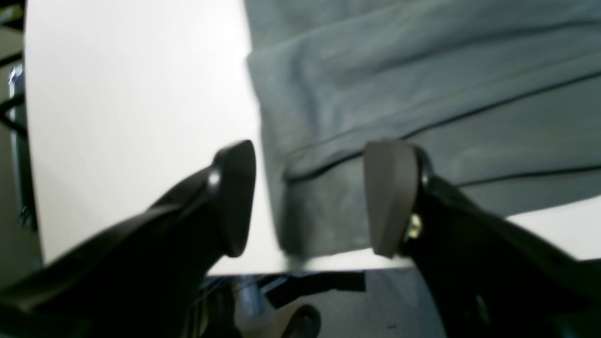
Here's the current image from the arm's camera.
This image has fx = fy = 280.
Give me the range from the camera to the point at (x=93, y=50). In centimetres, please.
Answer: 22.4 cm.
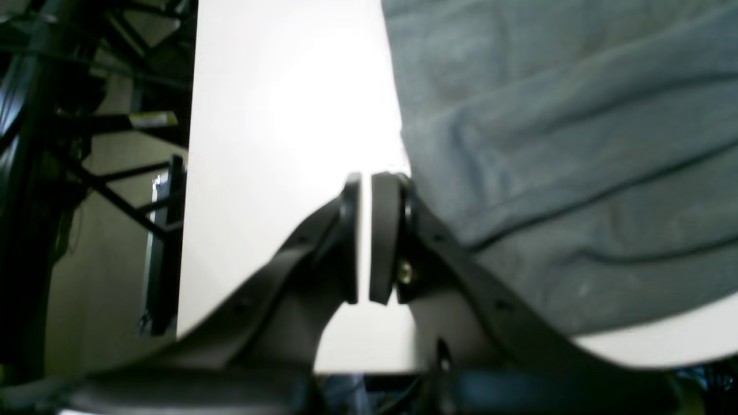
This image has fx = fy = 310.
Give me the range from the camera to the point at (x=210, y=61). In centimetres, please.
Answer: 32.9 cm.
